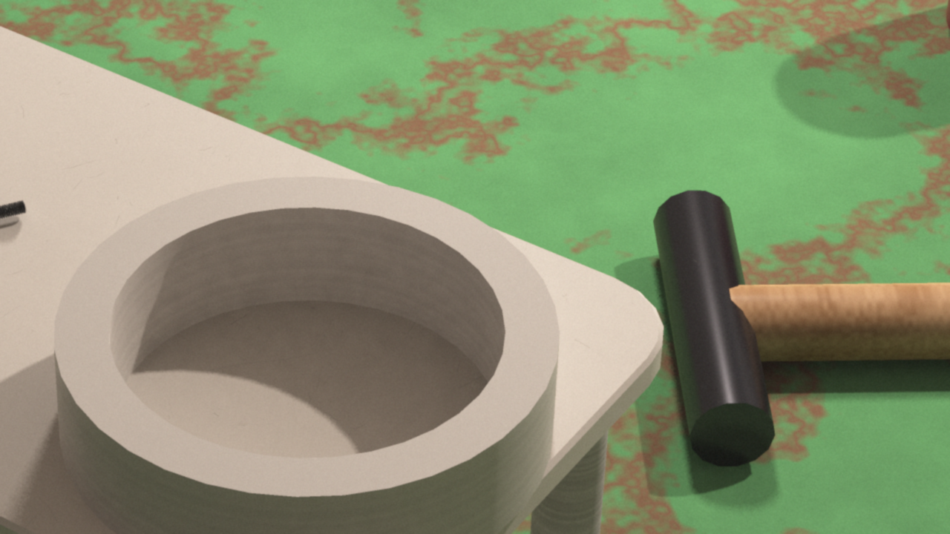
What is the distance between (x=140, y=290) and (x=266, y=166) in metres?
0.072

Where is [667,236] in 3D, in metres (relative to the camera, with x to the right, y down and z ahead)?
(0.064, -0.010, 1.058)

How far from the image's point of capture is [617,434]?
1.009 metres

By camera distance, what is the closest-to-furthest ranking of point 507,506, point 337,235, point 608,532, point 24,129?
point 507,506
point 337,235
point 24,129
point 608,532

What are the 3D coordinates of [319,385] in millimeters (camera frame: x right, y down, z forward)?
(-31, 24, 633)

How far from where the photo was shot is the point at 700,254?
1.041 m

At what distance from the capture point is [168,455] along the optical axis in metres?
0.579

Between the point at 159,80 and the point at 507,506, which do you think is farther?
the point at 159,80

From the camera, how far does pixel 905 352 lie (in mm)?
1031

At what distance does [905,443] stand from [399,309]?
395 mm

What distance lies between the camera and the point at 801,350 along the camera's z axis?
3.370ft

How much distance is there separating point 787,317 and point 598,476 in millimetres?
354

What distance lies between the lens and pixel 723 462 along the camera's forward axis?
0.998 m

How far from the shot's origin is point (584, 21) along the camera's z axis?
1195 mm

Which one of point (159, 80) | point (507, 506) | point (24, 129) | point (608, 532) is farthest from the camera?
point (159, 80)

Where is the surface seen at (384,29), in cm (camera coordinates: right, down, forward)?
(-3.4, -8.9, 118.6)

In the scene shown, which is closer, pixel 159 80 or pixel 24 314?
pixel 24 314

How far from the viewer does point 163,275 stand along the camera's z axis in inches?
24.86

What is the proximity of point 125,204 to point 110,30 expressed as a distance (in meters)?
0.511

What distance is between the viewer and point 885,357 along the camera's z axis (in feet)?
3.393

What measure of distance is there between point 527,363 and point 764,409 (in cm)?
39.3

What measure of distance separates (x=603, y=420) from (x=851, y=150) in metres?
0.521
